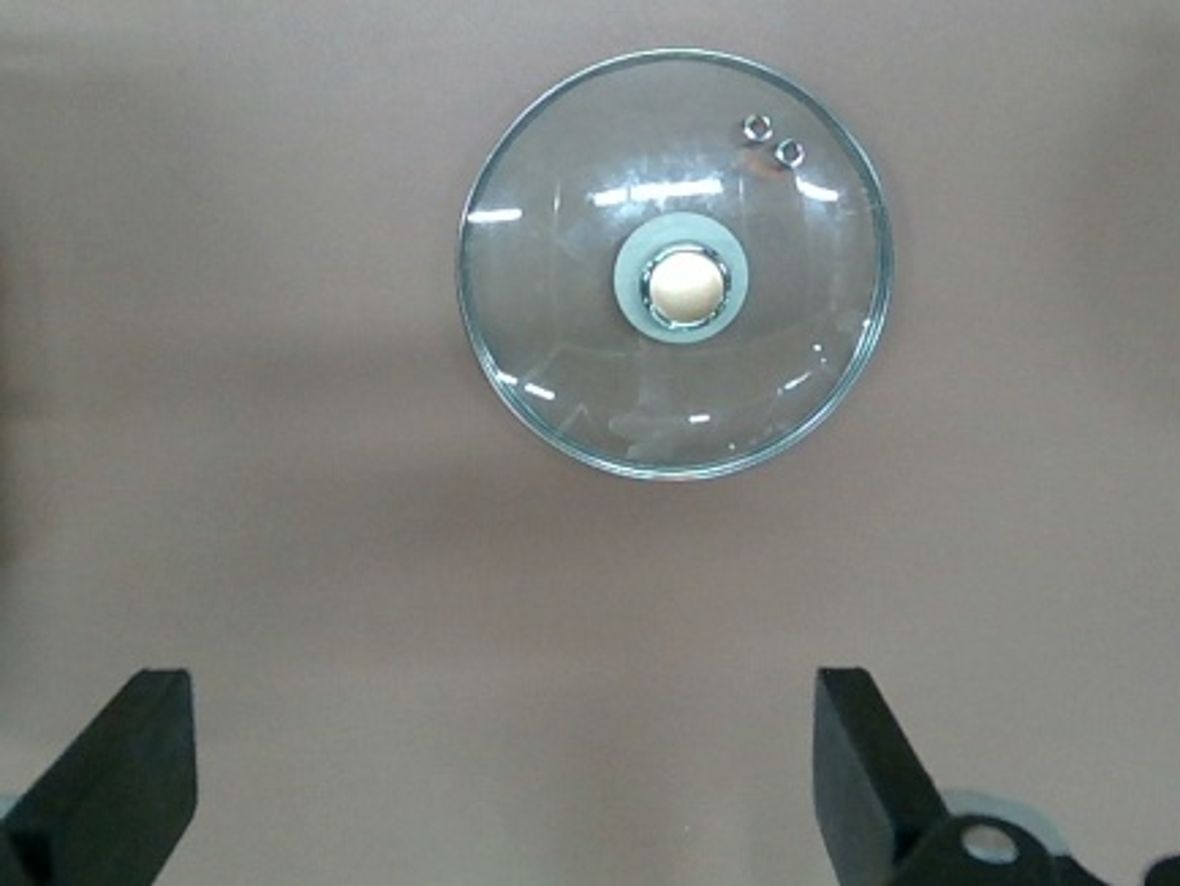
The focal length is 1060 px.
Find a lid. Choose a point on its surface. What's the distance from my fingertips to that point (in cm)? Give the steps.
Where the fingertips would meet: pixel (507, 692), depth ≈ 16.4 cm
Lid: pixel (678, 243), depth ≈ 54.6 cm
Forward = object depth - fingertip depth = 54.6 - 16.4 = 38.2 cm
Right of the fingertips ≈ 6.4 cm
Down from the fingertips ≈ -8.9 cm
Distance = √(forward² + right² + down²) = √(38.2² + 6.4² + (-8.9)²) = 39.7 cm
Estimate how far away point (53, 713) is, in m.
0.635
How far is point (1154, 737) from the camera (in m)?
0.644
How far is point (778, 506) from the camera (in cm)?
61.4
